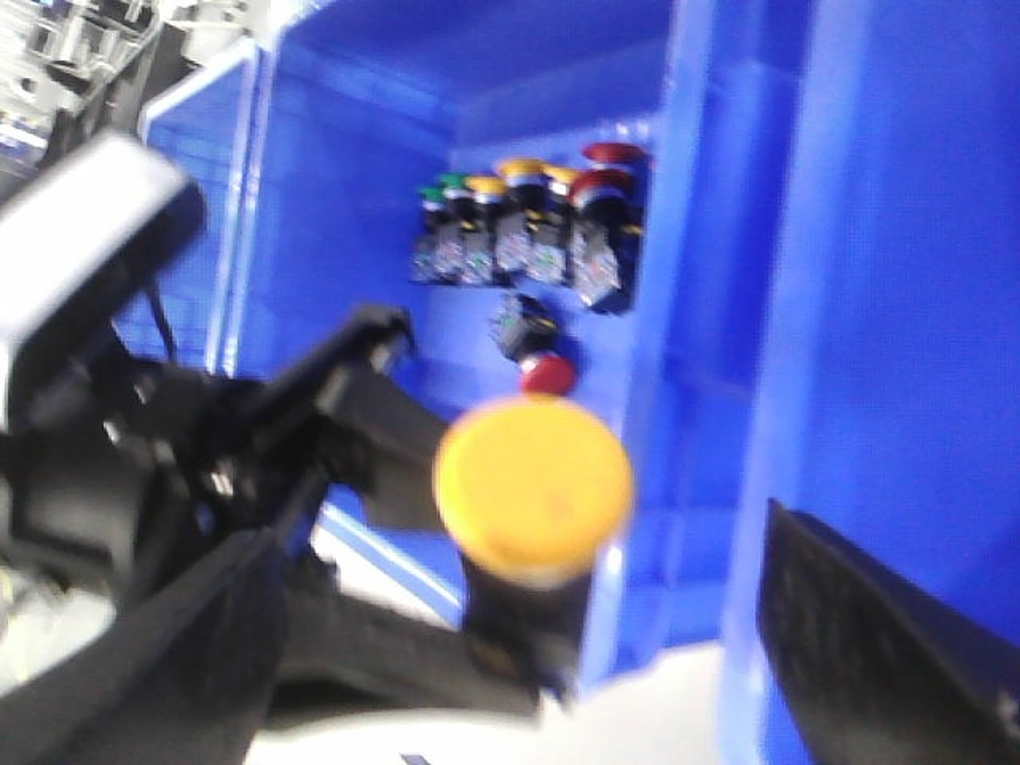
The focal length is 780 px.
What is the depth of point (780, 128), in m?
0.265
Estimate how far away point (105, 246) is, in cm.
17.1
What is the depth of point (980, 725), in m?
0.066
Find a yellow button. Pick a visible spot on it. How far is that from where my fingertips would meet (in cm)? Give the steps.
Where the fingertips would meet: pixel (525, 579), depth ≈ 11.7 cm
Yellow button: pixel (533, 474), depth ≈ 15.3 cm
Ahead = object depth - fingertip depth = 15.3 - 11.7 = 3.6 cm
Right of the fingertips ≈ 0.2 cm
Down from the fingertips ≈ -1.1 cm
Total distance = sqrt(ahead^2 + right^2 + down^2) = sqrt(3.6^2 + 0.2^2 + (-1.1)^2) = 3.8 cm
